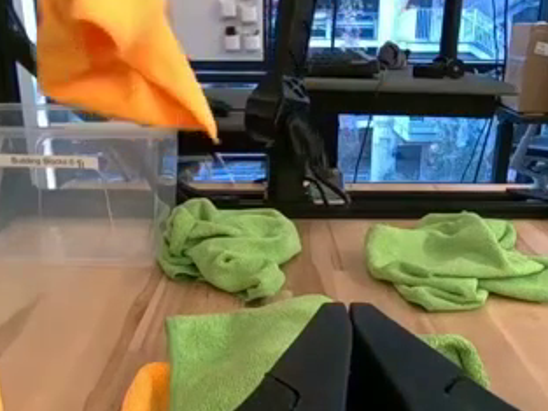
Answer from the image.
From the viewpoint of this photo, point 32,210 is 592 mm away.
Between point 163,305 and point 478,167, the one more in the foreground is point 163,305.
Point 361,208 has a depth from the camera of 773 mm.
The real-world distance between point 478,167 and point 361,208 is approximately 2633 mm.
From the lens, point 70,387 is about 403 mm away.
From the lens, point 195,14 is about 3385 mm away.
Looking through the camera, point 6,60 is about 716 mm away.
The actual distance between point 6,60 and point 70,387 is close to 475 mm.
